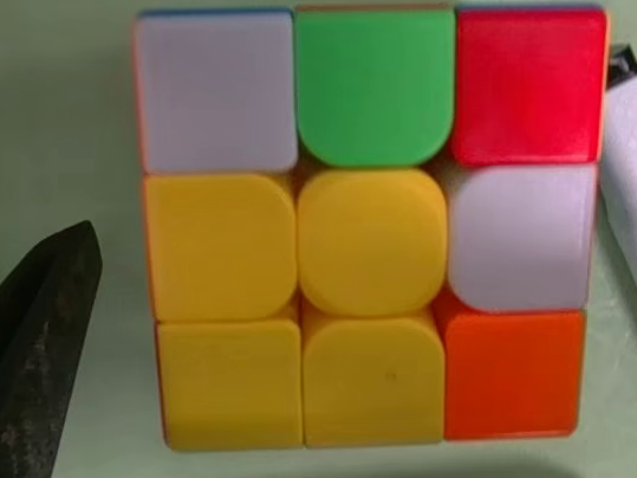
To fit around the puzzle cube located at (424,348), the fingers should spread 55 millimeters.
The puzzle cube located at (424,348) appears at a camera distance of 98 millimeters.
